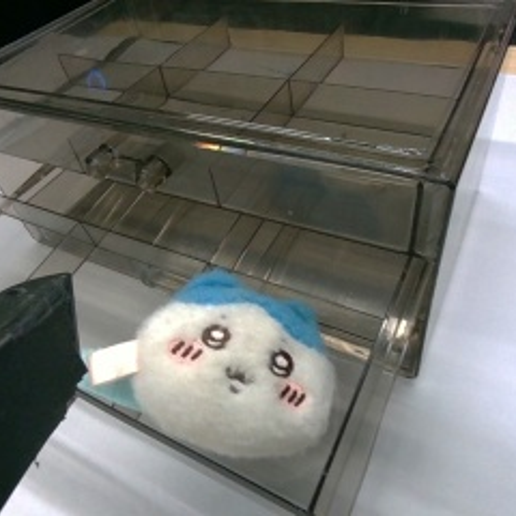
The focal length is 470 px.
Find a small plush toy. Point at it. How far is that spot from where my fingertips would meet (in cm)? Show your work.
Where the fingertips would meet: at (300, 284), depth ≈ 11.2 cm
Small plush toy: at (231, 381), depth ≈ 13.2 cm
Ahead = object depth − fingertip depth = 13.2 − 11.2 = 2.0 cm
Right of the fingertips ≈ -1.8 cm
Down from the fingertips ≈ 2.9 cm
Distance = √(ahead² + right² + down²) = √(2.0² + (-1.8)² + 2.9²) = 4.0 cm
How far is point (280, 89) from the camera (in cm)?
19.8
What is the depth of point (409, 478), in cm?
16.9
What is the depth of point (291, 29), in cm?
24.7
